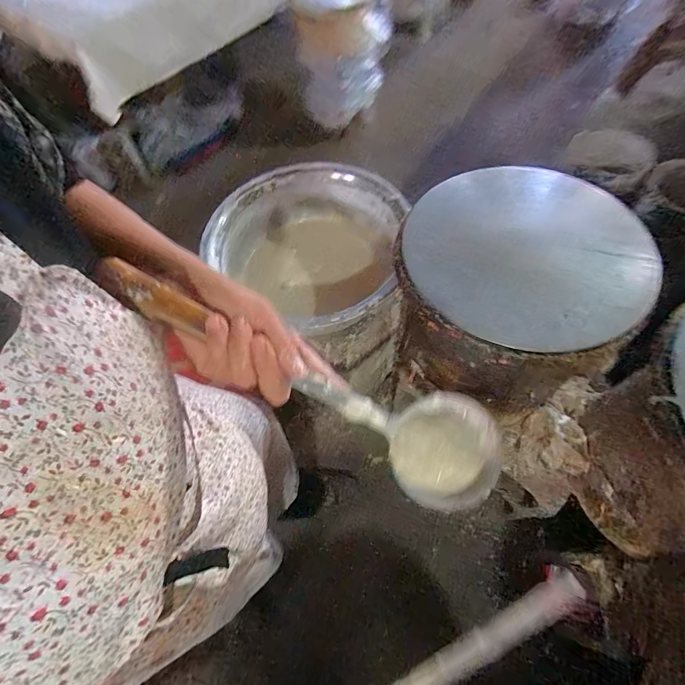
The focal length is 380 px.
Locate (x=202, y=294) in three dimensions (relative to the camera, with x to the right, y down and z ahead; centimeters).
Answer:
(-11.4, -3.9, 30.7)

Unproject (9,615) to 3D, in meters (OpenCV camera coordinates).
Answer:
(-0.156, 0.128, 0.177)

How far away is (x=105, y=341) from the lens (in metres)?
0.237

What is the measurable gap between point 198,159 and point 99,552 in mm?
2690

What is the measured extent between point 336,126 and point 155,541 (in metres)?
2.621

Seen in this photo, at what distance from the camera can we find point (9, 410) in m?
0.192

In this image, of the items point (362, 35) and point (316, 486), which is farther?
point (362, 35)

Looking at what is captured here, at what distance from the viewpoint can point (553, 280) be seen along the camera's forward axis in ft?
1.983

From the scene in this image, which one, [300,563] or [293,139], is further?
[293,139]

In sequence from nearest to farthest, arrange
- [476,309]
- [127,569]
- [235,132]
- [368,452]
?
[127,569] < [476,309] < [368,452] < [235,132]

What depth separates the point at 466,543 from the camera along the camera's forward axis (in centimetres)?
123.0

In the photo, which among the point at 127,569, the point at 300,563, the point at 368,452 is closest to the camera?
the point at 127,569

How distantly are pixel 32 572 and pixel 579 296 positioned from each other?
0.673m

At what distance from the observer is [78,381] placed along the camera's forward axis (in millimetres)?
217

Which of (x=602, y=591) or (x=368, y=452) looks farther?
(x=368, y=452)

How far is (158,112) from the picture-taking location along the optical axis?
2.293 meters

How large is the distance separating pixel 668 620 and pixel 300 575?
871 millimetres

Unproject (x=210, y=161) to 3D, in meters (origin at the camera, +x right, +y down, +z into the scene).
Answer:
(-0.858, -1.175, 2.446)

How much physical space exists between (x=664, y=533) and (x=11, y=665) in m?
0.828

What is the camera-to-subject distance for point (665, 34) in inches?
50.59

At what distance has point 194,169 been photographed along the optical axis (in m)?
2.452

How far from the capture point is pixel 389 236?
0.963 metres

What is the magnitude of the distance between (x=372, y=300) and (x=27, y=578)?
648 mm
